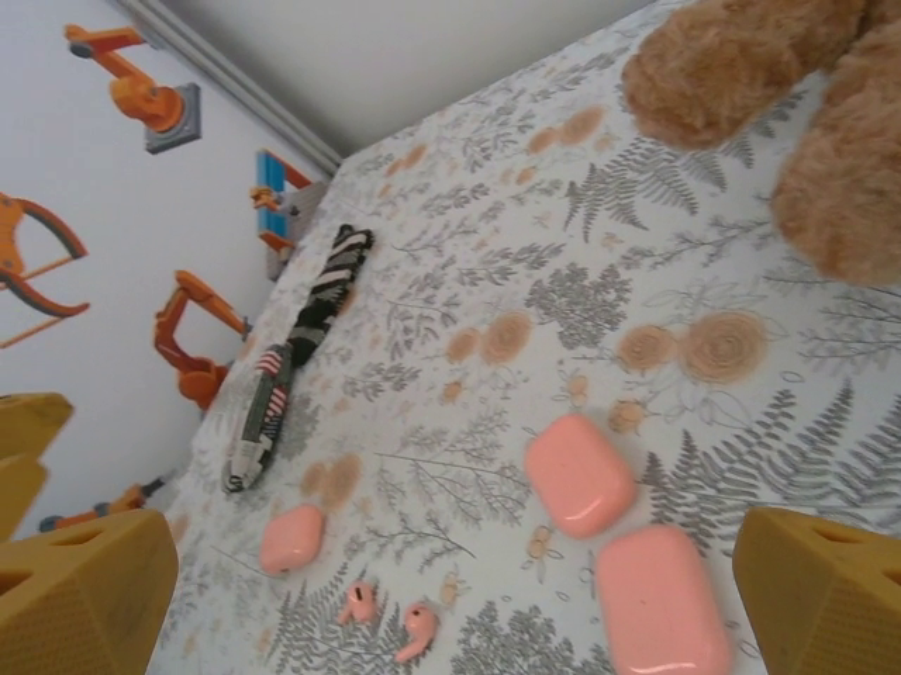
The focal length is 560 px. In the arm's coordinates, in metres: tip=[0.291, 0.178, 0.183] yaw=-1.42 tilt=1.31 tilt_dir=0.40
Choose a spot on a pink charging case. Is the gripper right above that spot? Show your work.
Pink charging case: at (292, 537)
Going straight down, the gripper lands: below the image
Error right in the image ≈ -0.291 m
Error up in the image ≈ 0.130 m
Image right, in the arm's axes = (cos(yaw), sin(yaw)) = (cos(-1.42), sin(-1.42)) = (0.150, -0.989)
Image up, in the arm's axes = (-sin(yaw), cos(yaw)) = (0.989, 0.150)
Move = error right × image right + error up × image up = -0.291 × (0.150, -0.989) + 0.130 × (0.989, 0.150) = (0.085, 0.307) m
Target = tip + move = (0.291, 0.178) + (0.085, 0.307) = (0.376, 0.485) m
Length of the move = √(0.085² + 0.307²) = 0.319 m
Lined up (within 0.02 m)? 0.319 ≥ 0.02, so no
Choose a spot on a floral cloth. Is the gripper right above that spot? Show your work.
Floral cloth: at (565, 263)
Going straight down, the gripper lands: below the image
Error right in the image ≈ -0.044 m
Error up in the image ≈ 0.254 m
Image right, in the arm's axes = (cos(yaw), sin(yaw)) = (cos(-1.42), sin(-1.42)) = (0.150, -0.989)
Image up, in the arm's axes = (-sin(yaw), cos(yaw)) = (0.989, 0.150)
Move = error right × image right + error up × image up = -0.044 × (0.150, -0.989) + 0.254 × (0.989, 0.150) = (0.245, 0.082) m
Target = tip + move = (0.291, 0.178) + (0.245, 0.082) = (0.536, 0.260) m
Length of the move = √(0.245² + 0.082²) = 0.258 m
Lined up (within 0.02 m)? 0.258 ≥ 0.02, so no
